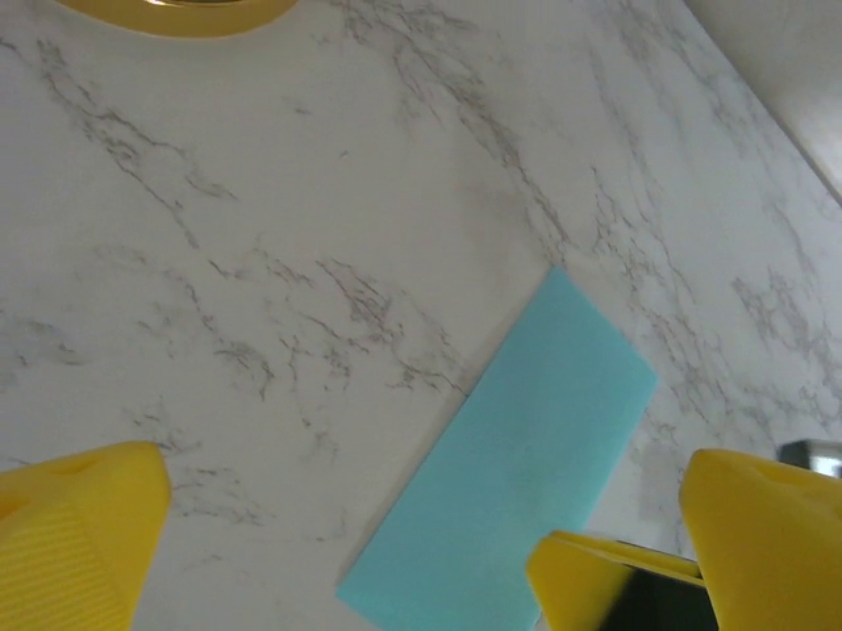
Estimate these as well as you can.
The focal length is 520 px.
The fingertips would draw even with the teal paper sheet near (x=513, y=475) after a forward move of 11.7 cm.
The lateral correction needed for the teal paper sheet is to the right.
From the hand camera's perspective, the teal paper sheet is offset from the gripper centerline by 12.5 cm down.
